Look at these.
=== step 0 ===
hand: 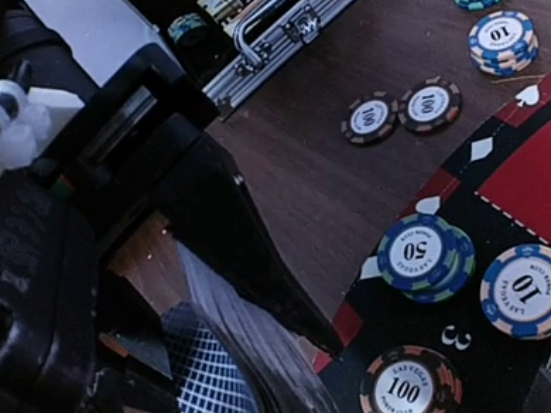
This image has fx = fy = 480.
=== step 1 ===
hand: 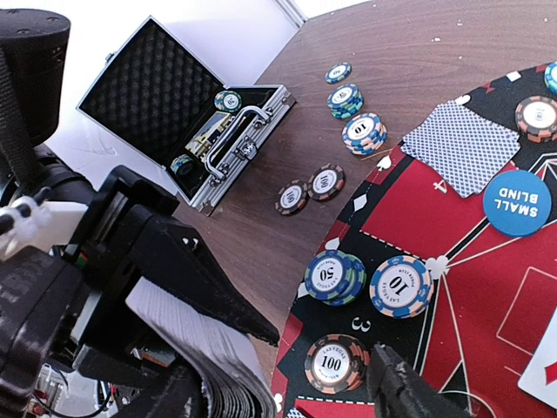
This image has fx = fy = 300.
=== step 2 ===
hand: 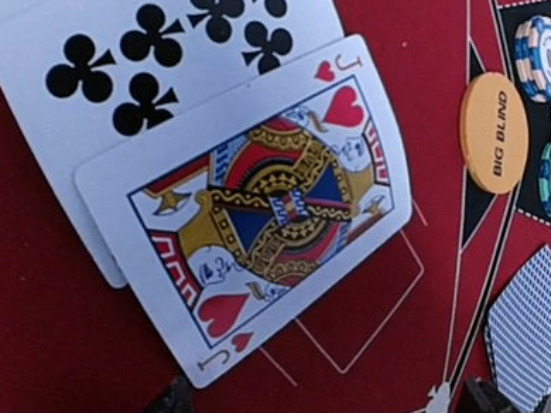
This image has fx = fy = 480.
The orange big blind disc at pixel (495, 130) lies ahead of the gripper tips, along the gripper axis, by 0.11 meters.
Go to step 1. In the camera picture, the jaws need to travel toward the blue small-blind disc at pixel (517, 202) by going up.
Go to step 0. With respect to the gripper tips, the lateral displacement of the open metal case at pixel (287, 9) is 0.03 meters left.
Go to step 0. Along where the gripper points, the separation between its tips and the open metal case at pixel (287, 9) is 0.32 meters.
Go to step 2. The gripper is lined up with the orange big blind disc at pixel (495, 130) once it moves 0.07 meters right and 0.02 meters up.
